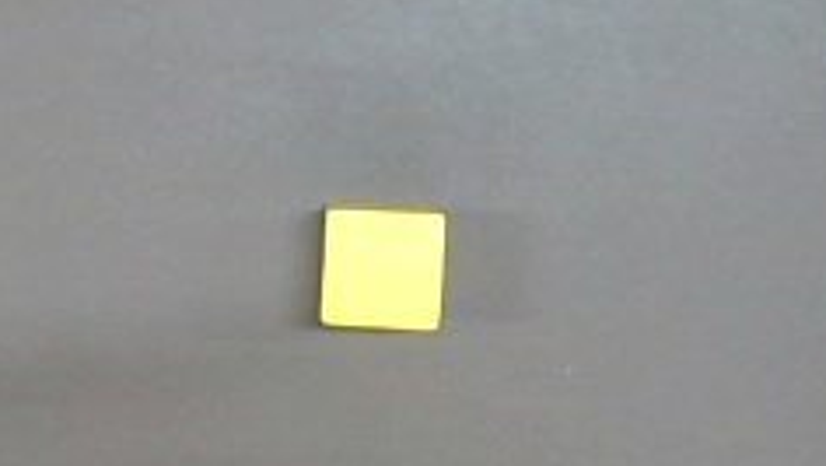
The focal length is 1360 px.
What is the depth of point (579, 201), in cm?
60.8
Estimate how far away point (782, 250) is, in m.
0.607
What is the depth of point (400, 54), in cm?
60.4
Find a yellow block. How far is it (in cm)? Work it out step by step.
Location: (383, 254)
Edges: (322, 265), (441, 271)
Apparent size = √((441 − 322)² + (271 − 265)²) = 119 px
Real size ≈ 4.9 cm
Depth = focal length × real size / apparent size = 1360 × 4.9 / 119 = 56.0 cm
